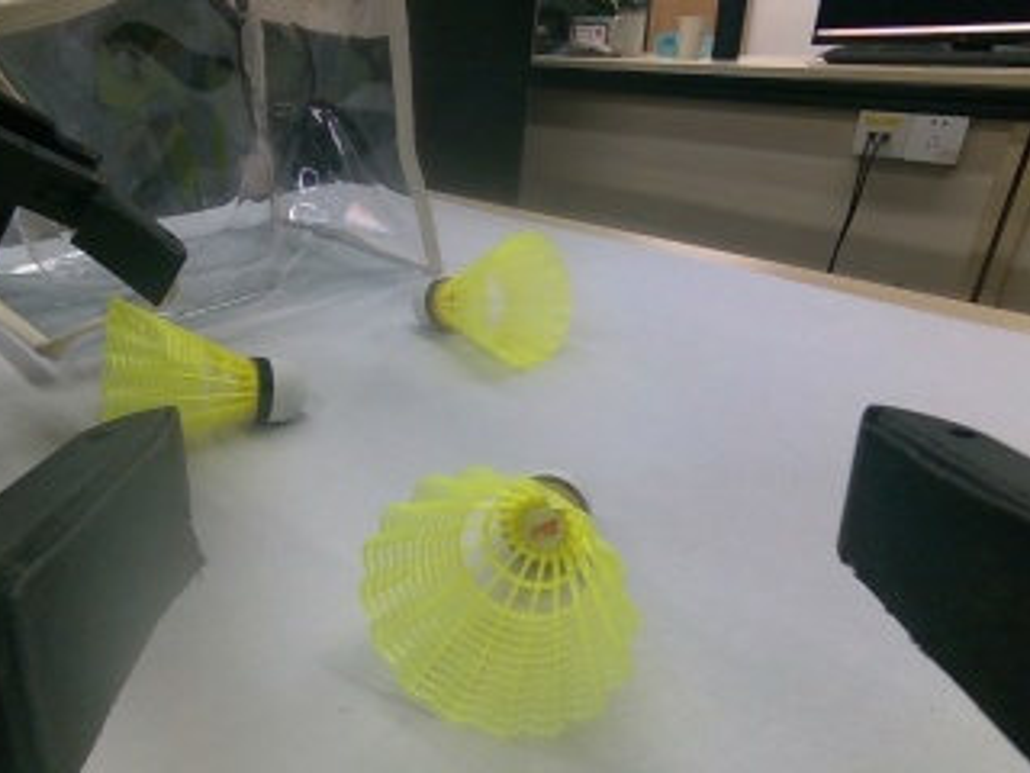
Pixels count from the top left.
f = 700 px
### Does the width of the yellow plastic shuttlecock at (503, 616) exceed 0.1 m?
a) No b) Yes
a

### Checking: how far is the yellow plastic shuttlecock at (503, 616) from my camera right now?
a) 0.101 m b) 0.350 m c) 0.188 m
c

